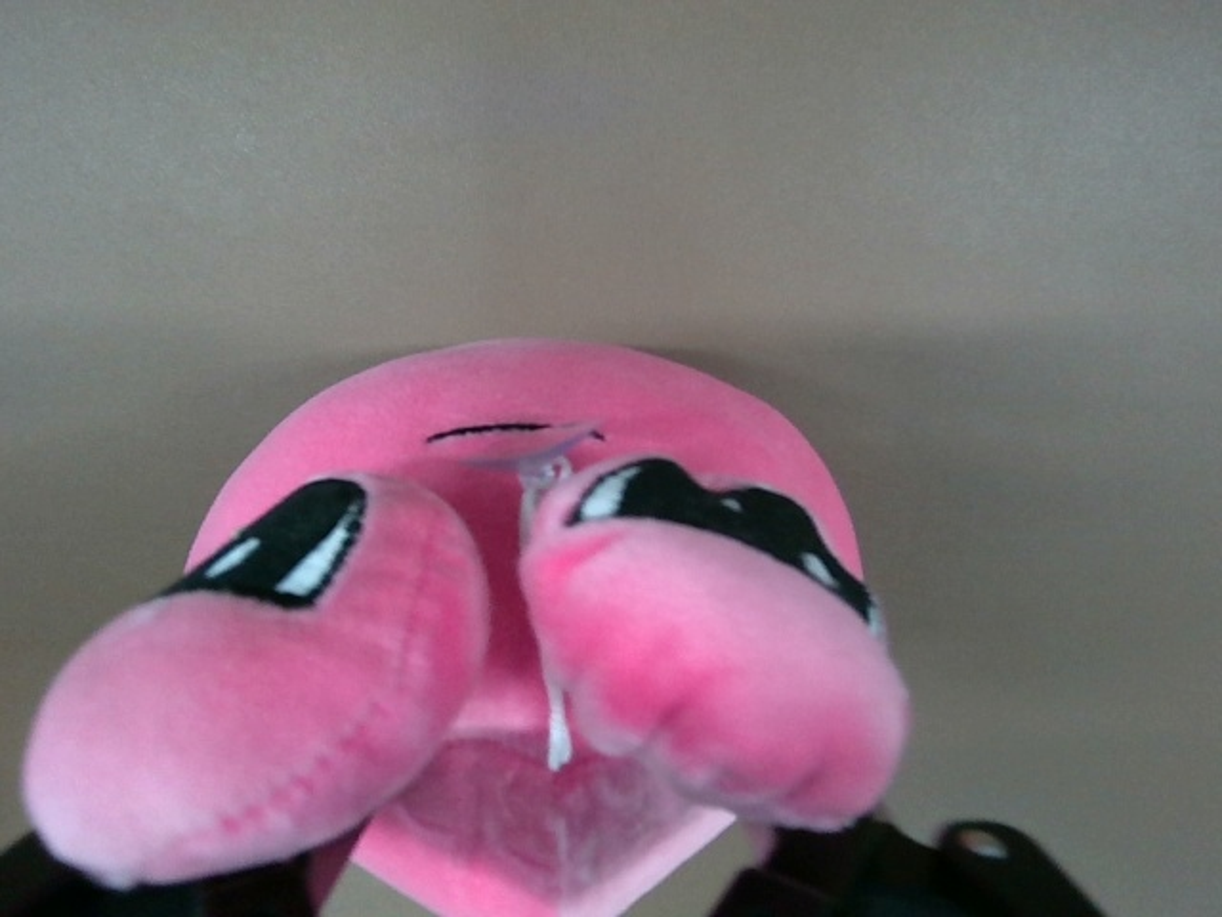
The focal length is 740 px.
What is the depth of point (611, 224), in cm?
24.2
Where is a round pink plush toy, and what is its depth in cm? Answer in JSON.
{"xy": [621, 602], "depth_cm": 8.3}
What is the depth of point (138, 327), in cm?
24.5
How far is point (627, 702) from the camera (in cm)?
8.1
